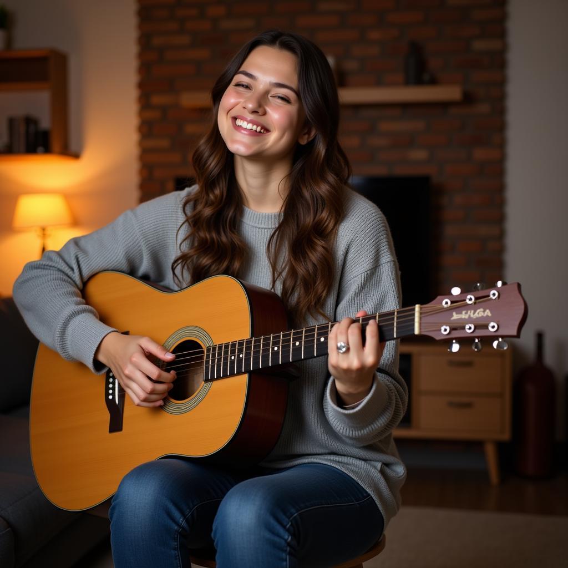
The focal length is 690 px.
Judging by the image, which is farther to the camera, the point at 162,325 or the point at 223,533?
the point at 162,325

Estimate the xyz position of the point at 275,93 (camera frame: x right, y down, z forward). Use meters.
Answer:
(-0.02, -0.40, 1.45)

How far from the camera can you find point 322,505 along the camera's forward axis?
1.13m

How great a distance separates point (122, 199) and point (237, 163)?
2.54m

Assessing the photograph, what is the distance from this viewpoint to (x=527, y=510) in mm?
2789

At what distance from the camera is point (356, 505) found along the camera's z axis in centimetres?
119

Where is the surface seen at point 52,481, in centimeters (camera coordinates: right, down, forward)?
(-48, 41, 144)

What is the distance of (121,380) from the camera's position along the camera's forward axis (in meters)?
1.38

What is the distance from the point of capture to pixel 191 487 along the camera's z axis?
1196 millimetres

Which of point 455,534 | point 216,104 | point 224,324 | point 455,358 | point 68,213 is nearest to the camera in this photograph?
point 224,324

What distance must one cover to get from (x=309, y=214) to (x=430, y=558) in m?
1.41

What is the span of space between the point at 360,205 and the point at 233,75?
421 millimetres

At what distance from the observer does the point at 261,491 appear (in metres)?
1.10

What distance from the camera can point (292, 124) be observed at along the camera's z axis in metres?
1.45

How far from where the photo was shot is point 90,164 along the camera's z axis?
399 centimetres

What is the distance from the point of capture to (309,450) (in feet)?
4.32

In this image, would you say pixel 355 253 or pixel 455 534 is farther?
pixel 455 534

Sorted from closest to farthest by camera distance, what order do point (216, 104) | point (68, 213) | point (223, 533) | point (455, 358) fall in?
point (223, 533) → point (216, 104) → point (455, 358) → point (68, 213)

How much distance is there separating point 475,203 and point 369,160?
596 millimetres

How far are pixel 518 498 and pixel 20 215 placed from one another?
113 inches

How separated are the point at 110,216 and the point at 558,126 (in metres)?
2.48

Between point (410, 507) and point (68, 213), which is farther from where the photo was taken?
point (68, 213)

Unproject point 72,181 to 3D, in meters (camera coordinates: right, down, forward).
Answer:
(-1.24, -0.60, 4.02)
